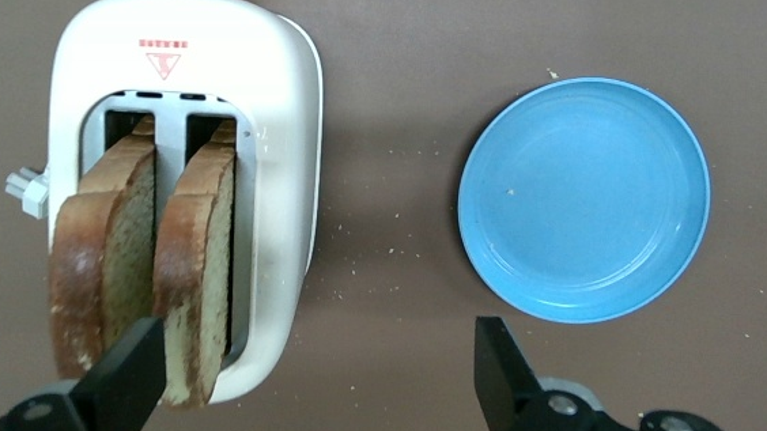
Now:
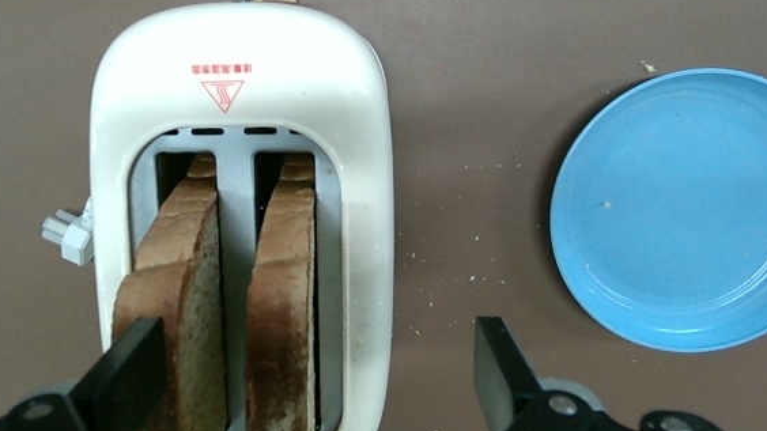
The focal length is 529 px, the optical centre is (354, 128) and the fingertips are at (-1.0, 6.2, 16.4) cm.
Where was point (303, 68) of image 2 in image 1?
[231, 48]
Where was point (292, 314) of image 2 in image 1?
[194, 230]
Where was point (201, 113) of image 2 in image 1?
[145, 79]
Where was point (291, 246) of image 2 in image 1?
[204, 184]
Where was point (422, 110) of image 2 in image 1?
[354, 99]
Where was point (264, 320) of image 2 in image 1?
[171, 232]
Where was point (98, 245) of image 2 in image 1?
[52, 191]
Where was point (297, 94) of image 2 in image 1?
[225, 69]
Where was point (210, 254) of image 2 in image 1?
[143, 194]
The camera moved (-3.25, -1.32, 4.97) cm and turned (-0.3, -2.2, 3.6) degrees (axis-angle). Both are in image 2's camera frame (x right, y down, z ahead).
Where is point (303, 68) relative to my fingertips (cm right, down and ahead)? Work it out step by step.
Match in image 1: (231, 48)
Lens distortion: small
Without the rotation = (231, 48) rotated by (0.3, 2.2, -3.6) degrees = (247, 53)
Disparity in x = 247 − 303 = -56 px
Pixels from centre = 247 − 354 = -107 px
Depth = (focal length × move right − pixels from centre × move ahead) / disparity = (529 × (-3.25) − (-107) × 4.97) / (-56) = (-1719.25 − (-531.79)) / (-56) = -1187.46 / (-56) = 21.2 cm
Right of the camera = (x − centre x) × depth / focal length = (303 − 354) × 21.2 / 529 = -2.0 cm
Down from the camera = (y − centre y) × depth / focal length = (68 − 128) × 21.2 / 529 = -2.4 cm
From the fingertips = (right, down, depth) − fingertips = (-2.0, -2.4, 21.2) − (-1.0, 6.2, 16.4) = (-1.0, -8.6, 4.8) cm
Between the fingers? no
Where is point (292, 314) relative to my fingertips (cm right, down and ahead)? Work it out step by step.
Match in image 1: (194, 230)
Lens distortion: small
Without the rotation = (194, 230) rotated by (0.3, 2.2, -3.6) degrees = (223, 235)
Disparity in y = 235 − 314 = -79 px
Pixels from centre = 235 − 128 = 107 px
Depth = (focal length × move down − pixels from centre × move ahead) / disparity = (529 × (-1.32) − 107 × 4.97) / (-79) = (-698.28 − 531.79) / (-79) = -1230.07 / (-79) = 15.6 cm
Right of the camera = (x − centre x) × depth / focal length = (292 − 354) × 15.6 / 529 = -1.8 cm
Down from the camera = (y − centre y) × depth / focal length = (314 − 128) × 15.6 / 529 = 5.5 cm
From the fingertips = (right, down, depth) − fingertips = (-1.8, 5.5, 15.6) − (-1.0, 6.2, 16.4) = (-0.8, -0.7, -0.8) cm
Between the fingers? yes
